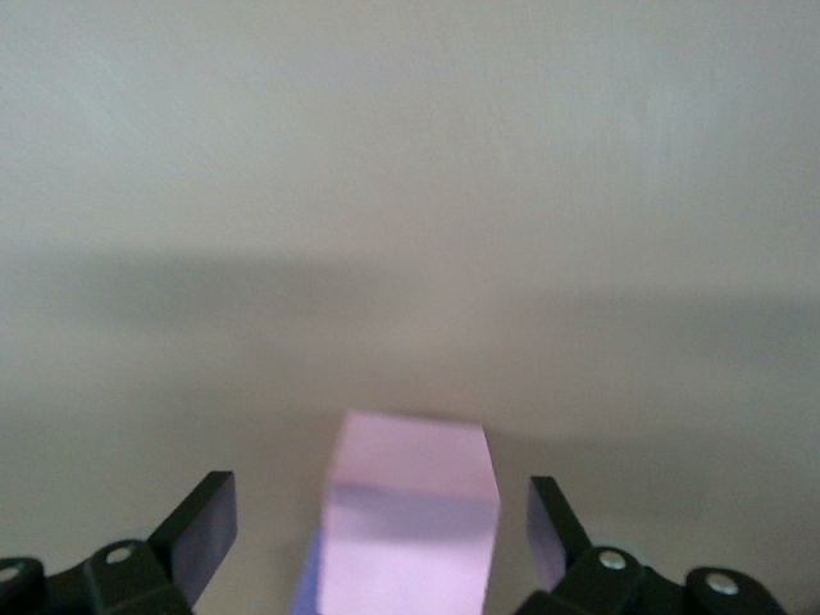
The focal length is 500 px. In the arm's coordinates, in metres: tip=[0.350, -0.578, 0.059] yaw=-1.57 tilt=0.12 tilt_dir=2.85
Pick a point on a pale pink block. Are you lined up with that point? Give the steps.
Pale pink block: at (411, 505)
Spot straight below the gripper: (386, 481)
Gap right in the image ≈ 0.010 m
Gap up in the image ≈ -0.005 m
Image right, in the arm's axes = (cos(yaw), sin(yaw)) = (cos(-1.57), sin(-1.57)) = (0.001, -1.000)
Image up, in the arm's axes = (-sin(yaw), cos(yaw)) = (1.000, 0.001)
Move = gap right · image right + gap up · image up = 0.010 · (0.001, -1.000) + (-0.005) · (1.000, 0.001) = (-0.005, -0.010) m
New position = tip + move = (0.350, -0.578) + (-0.005, -0.010) = (0.345, -0.588) m
Distance to move = √((-0.005)² + (-0.010)²) = 0.011 m
Lined up (within 0.02 m)? 0.011 < 0.02, so yes
